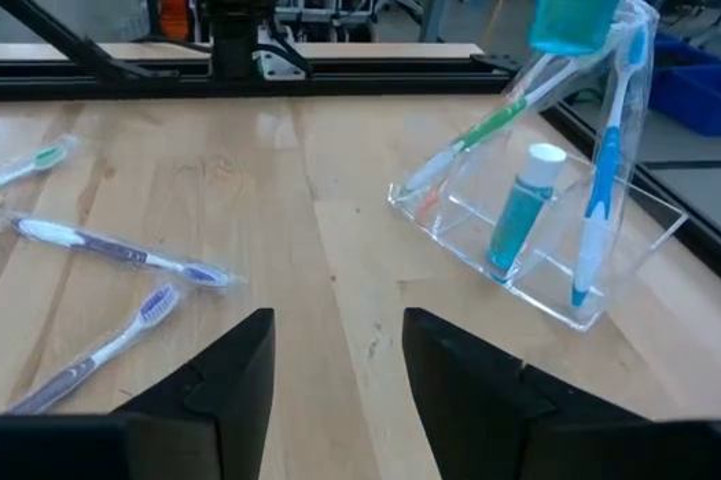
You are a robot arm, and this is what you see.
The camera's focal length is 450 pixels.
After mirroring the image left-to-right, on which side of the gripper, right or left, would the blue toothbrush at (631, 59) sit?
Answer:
left
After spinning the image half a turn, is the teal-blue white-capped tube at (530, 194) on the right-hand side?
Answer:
no
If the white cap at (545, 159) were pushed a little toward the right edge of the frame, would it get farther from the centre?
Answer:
yes
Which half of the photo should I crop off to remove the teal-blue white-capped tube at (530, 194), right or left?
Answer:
right
